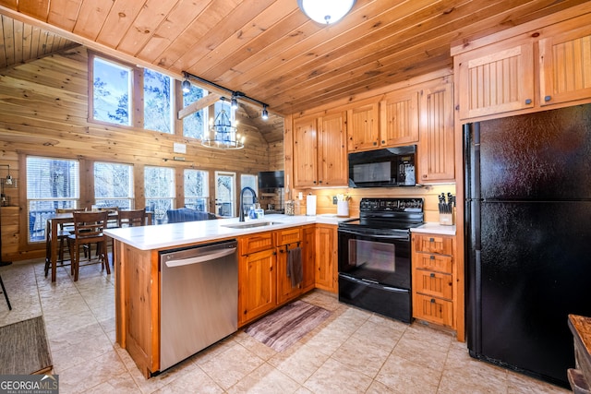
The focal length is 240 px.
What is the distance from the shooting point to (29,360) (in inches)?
69.6

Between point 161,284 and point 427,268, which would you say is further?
point 427,268

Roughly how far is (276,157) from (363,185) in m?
5.91

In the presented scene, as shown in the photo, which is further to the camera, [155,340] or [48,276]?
[48,276]

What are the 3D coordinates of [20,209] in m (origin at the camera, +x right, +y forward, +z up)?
(-4.95, 4.37, -0.23)

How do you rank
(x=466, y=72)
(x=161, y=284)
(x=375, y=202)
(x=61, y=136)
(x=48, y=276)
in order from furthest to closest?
(x=61, y=136), (x=48, y=276), (x=375, y=202), (x=466, y=72), (x=161, y=284)

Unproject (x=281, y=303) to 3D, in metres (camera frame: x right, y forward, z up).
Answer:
(-0.15, 2.61, -1.14)

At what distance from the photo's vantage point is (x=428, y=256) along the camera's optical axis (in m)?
2.27

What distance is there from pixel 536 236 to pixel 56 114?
23.6ft

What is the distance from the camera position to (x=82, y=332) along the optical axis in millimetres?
2207

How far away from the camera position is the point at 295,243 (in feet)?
9.04

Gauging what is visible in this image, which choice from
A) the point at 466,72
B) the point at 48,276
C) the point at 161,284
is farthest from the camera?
the point at 48,276

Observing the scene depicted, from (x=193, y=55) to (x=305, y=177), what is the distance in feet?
6.70

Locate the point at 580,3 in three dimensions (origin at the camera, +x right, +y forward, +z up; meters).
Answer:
(1.93, 1.64, 1.31)

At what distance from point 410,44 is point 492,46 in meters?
0.61

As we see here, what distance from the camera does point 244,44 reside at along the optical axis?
207 centimetres

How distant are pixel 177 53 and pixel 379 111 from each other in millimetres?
2219

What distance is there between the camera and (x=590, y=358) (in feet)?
1.90

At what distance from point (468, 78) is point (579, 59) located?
615mm

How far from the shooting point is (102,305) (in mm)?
2742

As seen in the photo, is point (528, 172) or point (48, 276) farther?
point (48, 276)

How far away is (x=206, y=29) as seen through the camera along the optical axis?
74.1 inches

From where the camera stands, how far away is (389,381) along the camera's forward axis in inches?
64.8
